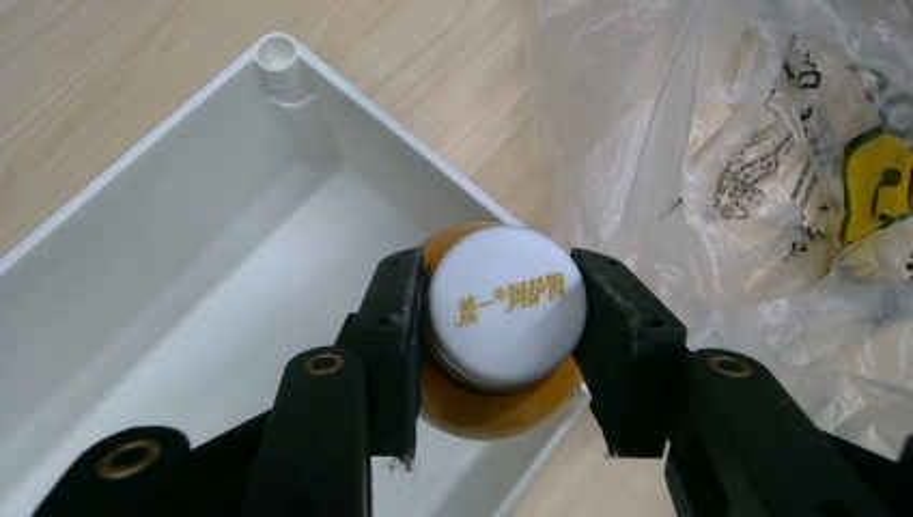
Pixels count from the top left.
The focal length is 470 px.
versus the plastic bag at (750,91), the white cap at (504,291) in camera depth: closer
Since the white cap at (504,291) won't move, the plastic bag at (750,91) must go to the left in the image to meet it.
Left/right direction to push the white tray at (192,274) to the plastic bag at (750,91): right.
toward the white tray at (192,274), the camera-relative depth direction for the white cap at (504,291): farther
